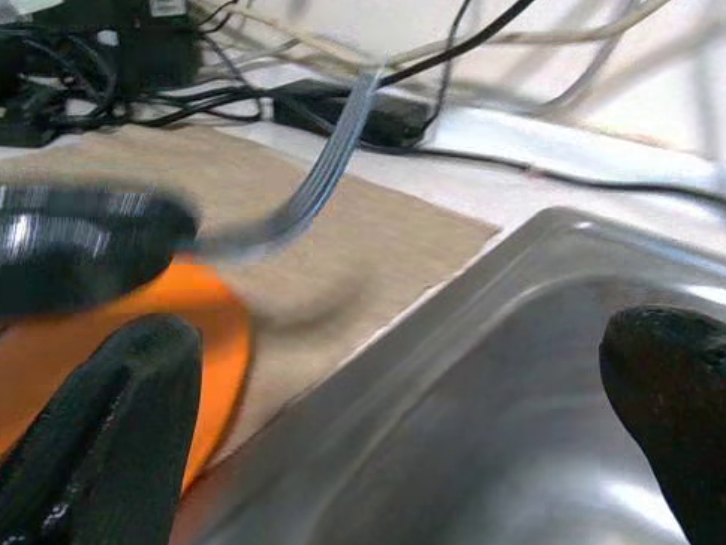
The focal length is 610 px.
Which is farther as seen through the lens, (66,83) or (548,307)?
(66,83)

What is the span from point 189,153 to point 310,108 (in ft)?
0.392

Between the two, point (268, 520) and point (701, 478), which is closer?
point (701, 478)

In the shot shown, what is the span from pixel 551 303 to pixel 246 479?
0.214 meters

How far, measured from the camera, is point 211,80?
61.4 centimetres

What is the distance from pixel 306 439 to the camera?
9.01 inches

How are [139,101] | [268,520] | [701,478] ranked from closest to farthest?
[701,478] < [268,520] < [139,101]

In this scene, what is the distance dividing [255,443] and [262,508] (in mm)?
29

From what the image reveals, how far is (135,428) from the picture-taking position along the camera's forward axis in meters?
0.070

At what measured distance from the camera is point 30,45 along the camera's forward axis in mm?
517

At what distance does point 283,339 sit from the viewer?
282 mm

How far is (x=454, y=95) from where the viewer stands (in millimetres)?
523

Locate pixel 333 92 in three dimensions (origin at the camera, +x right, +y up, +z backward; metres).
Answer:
(-0.027, 0.161, -0.532)

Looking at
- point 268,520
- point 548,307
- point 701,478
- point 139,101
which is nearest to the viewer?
point 701,478

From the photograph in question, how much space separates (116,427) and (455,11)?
0.494 meters

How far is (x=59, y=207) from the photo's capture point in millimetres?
135

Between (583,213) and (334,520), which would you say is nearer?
(334,520)

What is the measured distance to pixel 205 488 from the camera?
0.671 ft

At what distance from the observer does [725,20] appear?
0.394 metres

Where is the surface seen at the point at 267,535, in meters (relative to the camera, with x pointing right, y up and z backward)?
(-0.031, -0.086, -0.193)

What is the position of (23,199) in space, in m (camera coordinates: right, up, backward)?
(-0.077, 0.017, -0.134)

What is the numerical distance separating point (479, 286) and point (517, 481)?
6.03 inches

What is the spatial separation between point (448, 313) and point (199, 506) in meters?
0.162
